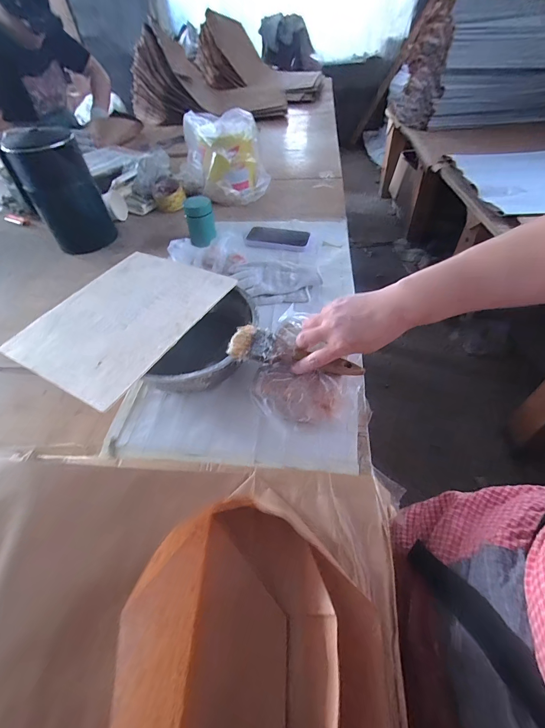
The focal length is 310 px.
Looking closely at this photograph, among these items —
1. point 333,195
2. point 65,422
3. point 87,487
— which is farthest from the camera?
point 333,195

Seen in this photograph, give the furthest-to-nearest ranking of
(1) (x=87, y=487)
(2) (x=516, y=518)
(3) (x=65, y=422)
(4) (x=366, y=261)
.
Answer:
1. (4) (x=366, y=261)
2. (3) (x=65, y=422)
3. (1) (x=87, y=487)
4. (2) (x=516, y=518)

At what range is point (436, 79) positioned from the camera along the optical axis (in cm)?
158.5

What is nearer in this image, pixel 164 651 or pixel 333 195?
pixel 164 651

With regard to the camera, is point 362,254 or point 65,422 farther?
point 362,254

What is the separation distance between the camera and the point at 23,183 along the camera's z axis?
653mm

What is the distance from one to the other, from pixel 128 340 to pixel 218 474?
8.68 inches

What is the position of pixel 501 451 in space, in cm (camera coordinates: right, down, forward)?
(77.3, 29.6, 104.7)

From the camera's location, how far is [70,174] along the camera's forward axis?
2.201 feet

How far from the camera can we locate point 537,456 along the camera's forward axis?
38.95 inches

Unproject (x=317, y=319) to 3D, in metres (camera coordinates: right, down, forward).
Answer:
(0.057, -0.055, 0.388)

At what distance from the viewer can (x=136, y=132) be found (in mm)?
1288

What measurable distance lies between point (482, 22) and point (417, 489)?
2.105 m

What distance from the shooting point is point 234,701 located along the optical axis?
26.2cm

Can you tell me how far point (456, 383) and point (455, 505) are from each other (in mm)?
985

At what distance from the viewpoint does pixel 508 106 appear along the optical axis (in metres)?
1.597

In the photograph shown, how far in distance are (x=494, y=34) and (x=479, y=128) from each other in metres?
0.355

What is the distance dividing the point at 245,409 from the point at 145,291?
0.824 feet

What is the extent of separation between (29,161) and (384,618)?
3.076ft

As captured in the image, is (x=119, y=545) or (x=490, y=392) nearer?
(x=119, y=545)

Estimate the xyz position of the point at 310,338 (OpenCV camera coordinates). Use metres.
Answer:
(0.047, -0.032, 0.380)

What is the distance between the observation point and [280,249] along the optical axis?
708mm

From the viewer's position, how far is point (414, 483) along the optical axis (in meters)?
1.156
